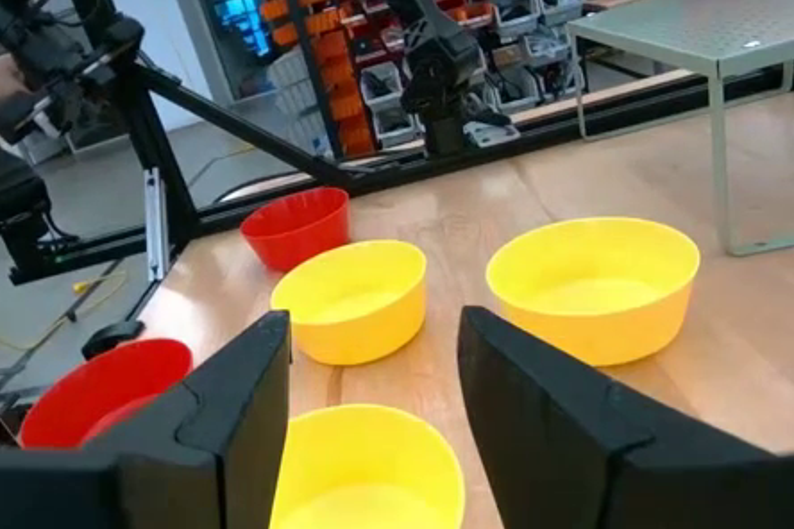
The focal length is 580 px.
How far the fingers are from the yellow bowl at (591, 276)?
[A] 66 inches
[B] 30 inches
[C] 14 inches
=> C
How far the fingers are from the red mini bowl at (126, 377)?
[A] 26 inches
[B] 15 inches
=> B
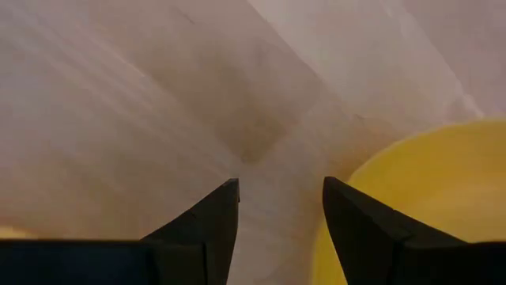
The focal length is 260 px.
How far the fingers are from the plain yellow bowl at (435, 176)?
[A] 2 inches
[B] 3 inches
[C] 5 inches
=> B
